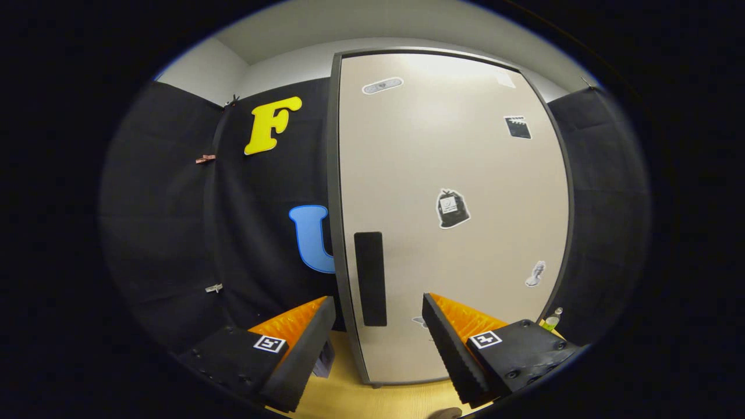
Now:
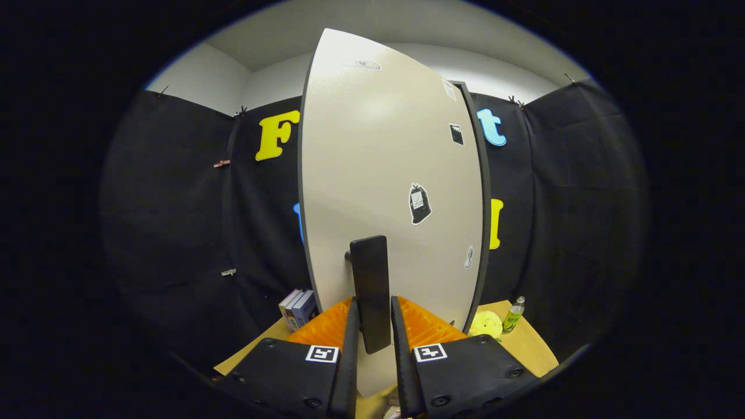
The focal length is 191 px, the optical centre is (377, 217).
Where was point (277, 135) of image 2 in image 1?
[271, 125]
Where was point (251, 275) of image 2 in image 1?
[239, 291]
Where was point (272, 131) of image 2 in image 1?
[265, 120]
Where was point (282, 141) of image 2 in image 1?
[277, 131]
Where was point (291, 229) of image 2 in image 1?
[285, 237]
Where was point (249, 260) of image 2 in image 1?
[236, 274]
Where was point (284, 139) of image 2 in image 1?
[280, 129]
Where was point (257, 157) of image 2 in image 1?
[246, 151]
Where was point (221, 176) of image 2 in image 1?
[204, 173]
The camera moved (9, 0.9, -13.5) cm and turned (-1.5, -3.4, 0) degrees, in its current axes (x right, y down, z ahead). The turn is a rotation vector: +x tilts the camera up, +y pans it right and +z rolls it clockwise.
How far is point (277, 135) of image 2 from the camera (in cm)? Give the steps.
Same point in image 1: (271, 125)
Lens distortion: too large to triangulate
Depth by eye ≈ 76.2 cm
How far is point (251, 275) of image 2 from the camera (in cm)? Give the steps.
Same point in image 1: (239, 291)
Lens distortion: too large to triangulate
Depth by eye ≈ 83.3 cm
